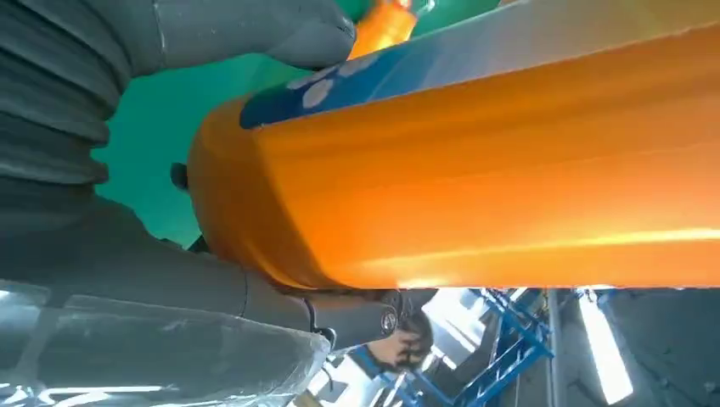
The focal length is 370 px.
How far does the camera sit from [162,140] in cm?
29.0

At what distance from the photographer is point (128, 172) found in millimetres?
283

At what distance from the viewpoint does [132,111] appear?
251 mm

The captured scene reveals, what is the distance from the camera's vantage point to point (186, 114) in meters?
0.294

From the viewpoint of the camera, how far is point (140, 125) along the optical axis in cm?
26.4

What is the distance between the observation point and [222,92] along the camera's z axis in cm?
31.1
